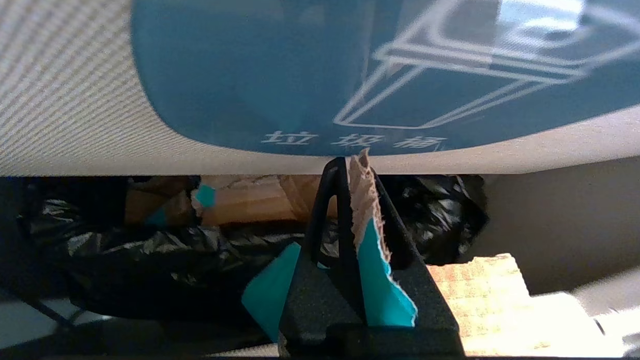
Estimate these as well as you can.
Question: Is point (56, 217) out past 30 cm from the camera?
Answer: No

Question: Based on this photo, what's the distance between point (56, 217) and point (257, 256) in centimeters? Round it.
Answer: 13 cm

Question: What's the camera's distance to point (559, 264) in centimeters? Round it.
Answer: 24 cm

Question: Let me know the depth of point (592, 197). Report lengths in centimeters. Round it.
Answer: 22 cm

